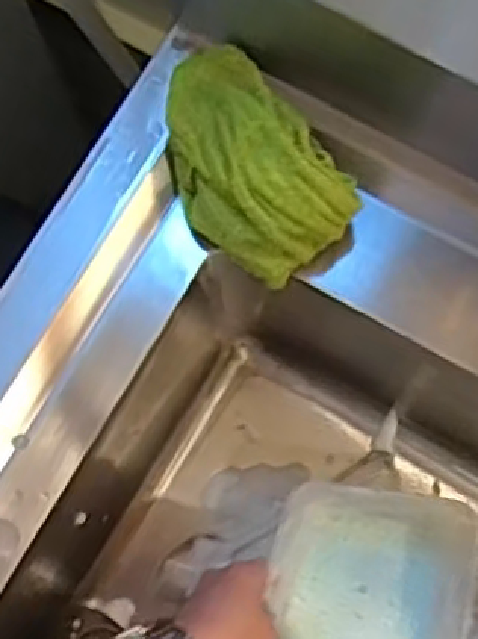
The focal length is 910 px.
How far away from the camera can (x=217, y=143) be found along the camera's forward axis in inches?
17.32

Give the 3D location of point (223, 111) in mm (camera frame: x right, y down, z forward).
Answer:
(-7, -99, 447)

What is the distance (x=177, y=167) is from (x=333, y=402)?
0.237 meters

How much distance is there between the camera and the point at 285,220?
429 millimetres

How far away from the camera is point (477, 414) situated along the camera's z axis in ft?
2.029

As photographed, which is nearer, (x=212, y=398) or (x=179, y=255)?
(x=179, y=255)

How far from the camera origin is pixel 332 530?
0.598 meters

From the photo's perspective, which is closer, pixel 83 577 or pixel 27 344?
pixel 27 344

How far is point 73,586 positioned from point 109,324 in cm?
22.0

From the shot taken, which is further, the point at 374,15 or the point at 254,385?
the point at 254,385

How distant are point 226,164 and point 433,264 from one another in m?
0.117

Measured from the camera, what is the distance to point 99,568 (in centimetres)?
60.2

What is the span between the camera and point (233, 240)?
44.6cm

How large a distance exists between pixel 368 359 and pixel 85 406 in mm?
248

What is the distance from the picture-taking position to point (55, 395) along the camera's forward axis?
445 mm

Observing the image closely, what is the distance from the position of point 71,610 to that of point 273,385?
203 millimetres

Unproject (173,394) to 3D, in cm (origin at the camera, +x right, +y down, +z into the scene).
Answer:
(-4.1, 4.8, 58.0)

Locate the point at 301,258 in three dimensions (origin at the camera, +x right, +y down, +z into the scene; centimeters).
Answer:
(3.1, -2.9, 44.5)

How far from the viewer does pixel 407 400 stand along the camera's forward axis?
0.625 metres

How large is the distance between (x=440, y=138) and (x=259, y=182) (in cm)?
28.0

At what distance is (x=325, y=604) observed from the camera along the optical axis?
58.9 cm
